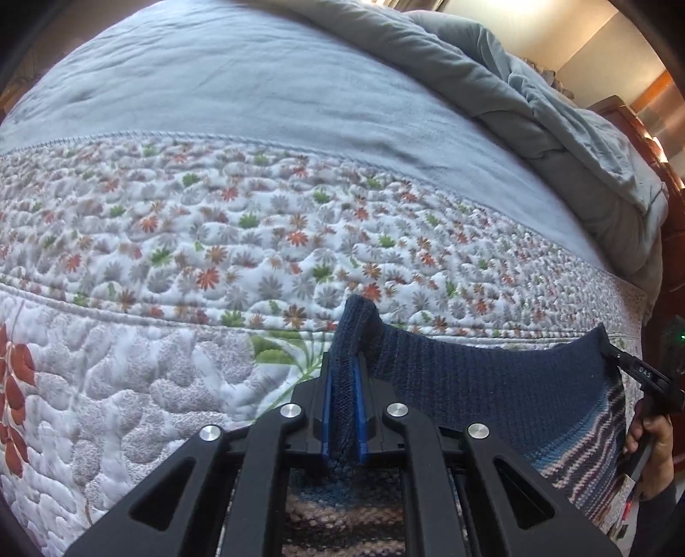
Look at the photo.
Input: depth from camera for point (524, 417)
Output: 5.5 inches
Input: Locate a small knit garment with one point.
Output: (492, 385)
Input: Locate a floral quilt and estimate the distance from the camera (inches).
Output: (257, 223), 6.2 inches
Input: If you measured straight from the grey-blue blanket at (214, 86) to point (138, 380) with a ruler, what would you get?
Output: 11.8 inches
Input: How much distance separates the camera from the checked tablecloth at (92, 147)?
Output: I can't spot any checked tablecloth.
